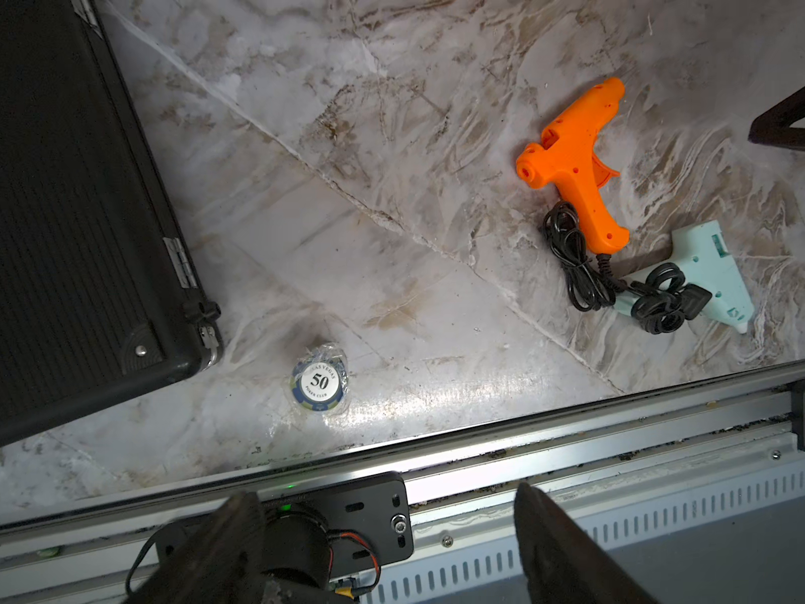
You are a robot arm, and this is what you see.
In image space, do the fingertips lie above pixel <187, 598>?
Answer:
Yes.
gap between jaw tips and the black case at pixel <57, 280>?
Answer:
0.221 meters.
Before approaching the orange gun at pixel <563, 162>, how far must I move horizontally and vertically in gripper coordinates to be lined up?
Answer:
Right 0.140 meters; up 0.067 meters.
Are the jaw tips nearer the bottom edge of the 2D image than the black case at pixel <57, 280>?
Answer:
Yes.
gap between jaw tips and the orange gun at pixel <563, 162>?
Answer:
0.276 meters.
